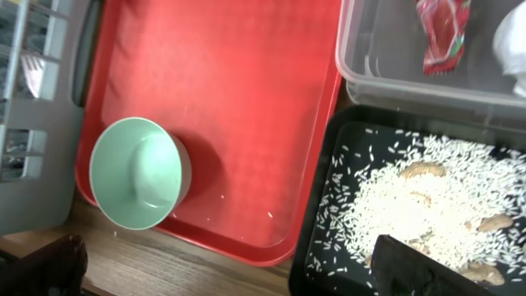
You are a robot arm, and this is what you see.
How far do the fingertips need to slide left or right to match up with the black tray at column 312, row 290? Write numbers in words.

eight centimetres right

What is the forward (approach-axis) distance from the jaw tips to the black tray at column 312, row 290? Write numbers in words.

twelve centimetres

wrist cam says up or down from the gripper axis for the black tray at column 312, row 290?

down

